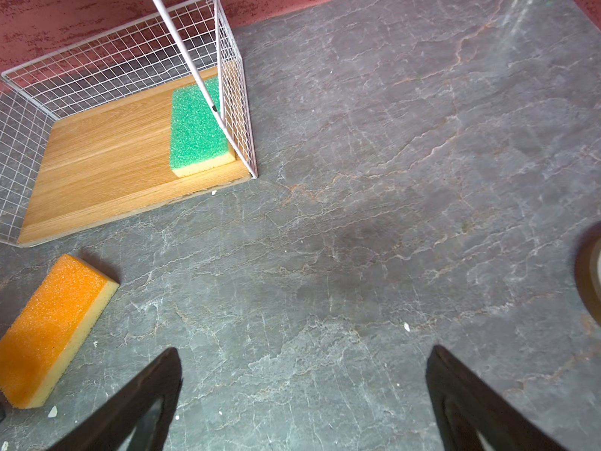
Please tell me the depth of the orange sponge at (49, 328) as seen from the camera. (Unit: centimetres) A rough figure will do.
24 cm
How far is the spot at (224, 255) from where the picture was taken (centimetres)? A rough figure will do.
26 cm
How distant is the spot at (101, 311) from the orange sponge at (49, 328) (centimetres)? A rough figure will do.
4 cm
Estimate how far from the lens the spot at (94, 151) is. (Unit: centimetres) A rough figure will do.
33 cm
